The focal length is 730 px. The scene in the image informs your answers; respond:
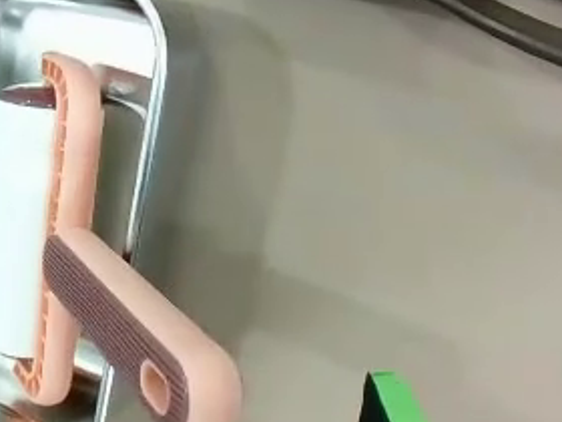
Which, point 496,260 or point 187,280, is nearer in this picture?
point 496,260

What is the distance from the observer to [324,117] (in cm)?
26.8

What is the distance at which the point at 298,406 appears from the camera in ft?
0.95

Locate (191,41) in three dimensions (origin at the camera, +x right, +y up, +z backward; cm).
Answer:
(-3.3, 6.5, -27.3)

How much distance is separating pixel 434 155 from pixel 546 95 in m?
0.05

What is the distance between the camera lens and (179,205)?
0.29 meters

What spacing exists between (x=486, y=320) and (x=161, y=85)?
14.4 centimetres

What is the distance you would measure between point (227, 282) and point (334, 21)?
0.359 ft

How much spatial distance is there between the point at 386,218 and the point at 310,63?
63 millimetres

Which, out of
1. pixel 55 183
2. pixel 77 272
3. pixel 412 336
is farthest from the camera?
pixel 412 336

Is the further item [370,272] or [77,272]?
[370,272]

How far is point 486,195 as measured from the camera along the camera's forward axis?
255mm

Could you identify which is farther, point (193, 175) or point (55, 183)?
point (193, 175)

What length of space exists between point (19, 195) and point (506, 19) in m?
0.18

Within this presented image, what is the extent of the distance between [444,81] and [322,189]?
0.199 feet

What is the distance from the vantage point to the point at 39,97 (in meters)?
0.26

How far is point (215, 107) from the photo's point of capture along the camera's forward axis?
279 millimetres

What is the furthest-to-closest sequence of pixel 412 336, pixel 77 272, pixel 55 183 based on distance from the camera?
pixel 412 336
pixel 55 183
pixel 77 272

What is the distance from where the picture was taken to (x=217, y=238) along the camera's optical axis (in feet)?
0.94

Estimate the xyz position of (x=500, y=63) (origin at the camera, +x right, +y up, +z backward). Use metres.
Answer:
(0.079, 0.051, -0.247)

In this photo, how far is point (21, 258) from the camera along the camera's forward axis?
0.26 m

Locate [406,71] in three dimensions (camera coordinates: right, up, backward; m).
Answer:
(0.046, 0.050, -0.257)

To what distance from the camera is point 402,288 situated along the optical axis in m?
0.27
